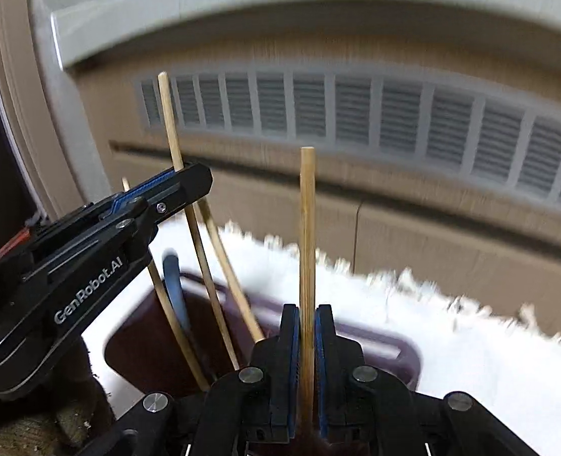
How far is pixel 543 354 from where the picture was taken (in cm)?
21.2

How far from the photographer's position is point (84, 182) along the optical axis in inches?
22.63

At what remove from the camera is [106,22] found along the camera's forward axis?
0.838 feet

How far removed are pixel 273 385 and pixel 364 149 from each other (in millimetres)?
197

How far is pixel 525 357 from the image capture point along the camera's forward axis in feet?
0.708

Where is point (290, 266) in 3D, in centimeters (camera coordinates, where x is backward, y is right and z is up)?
(-35.1, 1.1, -4.4)

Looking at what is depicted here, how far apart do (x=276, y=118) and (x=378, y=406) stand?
23.9 centimetres

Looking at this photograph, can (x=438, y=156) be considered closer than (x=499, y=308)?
Yes

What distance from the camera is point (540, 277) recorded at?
0.197 metres

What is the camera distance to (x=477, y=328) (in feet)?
0.823

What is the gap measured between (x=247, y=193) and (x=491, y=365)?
1.014ft

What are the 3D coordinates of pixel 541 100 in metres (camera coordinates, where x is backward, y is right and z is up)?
(-0.131, 0.162, 0.083)

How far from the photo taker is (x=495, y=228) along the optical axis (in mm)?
204

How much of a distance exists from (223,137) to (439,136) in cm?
20.4

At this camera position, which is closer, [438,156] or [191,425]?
[191,425]

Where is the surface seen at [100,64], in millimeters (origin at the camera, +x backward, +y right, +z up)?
(-344, -262, 231)

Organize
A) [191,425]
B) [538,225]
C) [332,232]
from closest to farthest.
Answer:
[191,425] → [538,225] → [332,232]

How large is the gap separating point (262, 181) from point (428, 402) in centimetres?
27.3

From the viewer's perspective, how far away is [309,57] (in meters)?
0.207

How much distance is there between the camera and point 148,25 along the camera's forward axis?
0.762ft

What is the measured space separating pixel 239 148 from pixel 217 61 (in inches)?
3.53

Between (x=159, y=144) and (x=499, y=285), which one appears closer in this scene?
(x=499, y=285)

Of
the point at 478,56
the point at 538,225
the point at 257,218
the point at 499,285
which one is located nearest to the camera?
the point at 478,56
